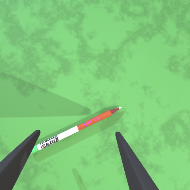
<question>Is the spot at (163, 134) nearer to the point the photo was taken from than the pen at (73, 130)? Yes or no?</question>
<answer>No</answer>
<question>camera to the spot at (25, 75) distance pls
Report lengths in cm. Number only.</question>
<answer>13.4</answer>
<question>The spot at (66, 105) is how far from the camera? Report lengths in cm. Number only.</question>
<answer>13.9</answer>
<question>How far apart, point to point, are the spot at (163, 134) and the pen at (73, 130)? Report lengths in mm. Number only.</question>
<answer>118</answer>
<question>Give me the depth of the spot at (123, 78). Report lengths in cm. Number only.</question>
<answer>15.0</answer>
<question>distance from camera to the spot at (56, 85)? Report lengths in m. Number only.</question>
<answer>0.139</answer>
